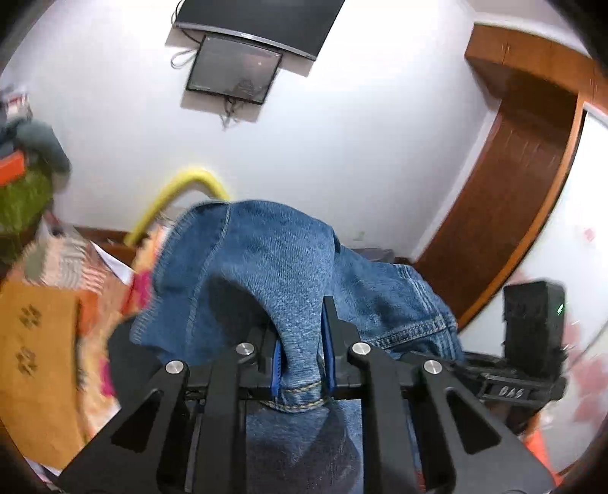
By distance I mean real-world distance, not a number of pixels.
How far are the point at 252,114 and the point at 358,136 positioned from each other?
2.216 ft

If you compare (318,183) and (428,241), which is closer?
(318,183)

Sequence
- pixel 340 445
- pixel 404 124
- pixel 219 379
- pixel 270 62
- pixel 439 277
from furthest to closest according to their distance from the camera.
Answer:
pixel 439 277, pixel 404 124, pixel 270 62, pixel 340 445, pixel 219 379

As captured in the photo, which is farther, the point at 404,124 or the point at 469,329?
the point at 404,124

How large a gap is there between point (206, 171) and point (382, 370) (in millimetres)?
1318

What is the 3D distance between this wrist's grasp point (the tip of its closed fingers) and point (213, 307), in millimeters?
57

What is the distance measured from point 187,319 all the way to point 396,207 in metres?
1.970

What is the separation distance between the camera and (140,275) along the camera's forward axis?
1.531 ft

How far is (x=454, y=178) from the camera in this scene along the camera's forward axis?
1.905 m

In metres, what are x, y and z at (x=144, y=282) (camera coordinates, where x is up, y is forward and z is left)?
(-0.084, 0.449, 0.379)

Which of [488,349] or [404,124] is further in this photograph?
[404,124]

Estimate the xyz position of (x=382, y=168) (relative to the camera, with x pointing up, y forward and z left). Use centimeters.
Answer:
(56.2, 156.6, -55.6)

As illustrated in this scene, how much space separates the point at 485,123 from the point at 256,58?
2168mm

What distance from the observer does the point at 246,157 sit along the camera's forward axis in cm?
120.6

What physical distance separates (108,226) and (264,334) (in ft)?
5.139

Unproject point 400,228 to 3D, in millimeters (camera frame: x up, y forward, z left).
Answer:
(164, 2067, -897)

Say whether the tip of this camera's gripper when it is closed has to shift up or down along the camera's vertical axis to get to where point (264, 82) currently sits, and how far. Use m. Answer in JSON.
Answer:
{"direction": "up", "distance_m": 0.823}

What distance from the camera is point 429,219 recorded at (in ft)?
7.070

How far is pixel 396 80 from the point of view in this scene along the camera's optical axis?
3.750 feet

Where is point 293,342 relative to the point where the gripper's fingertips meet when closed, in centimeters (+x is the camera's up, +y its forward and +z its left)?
(-0.8, -3.3, 0.5)

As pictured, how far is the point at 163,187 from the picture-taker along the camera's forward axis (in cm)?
111.4

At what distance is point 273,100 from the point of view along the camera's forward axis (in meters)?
1.045

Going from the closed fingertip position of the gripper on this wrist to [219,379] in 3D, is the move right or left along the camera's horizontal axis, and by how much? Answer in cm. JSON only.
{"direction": "left", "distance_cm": 3.0}

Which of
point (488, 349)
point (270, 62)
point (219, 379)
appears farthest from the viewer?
point (488, 349)

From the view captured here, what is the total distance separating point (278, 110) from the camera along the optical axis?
3.588ft

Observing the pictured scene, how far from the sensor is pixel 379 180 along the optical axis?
1628mm

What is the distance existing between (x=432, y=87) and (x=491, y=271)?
1.532m
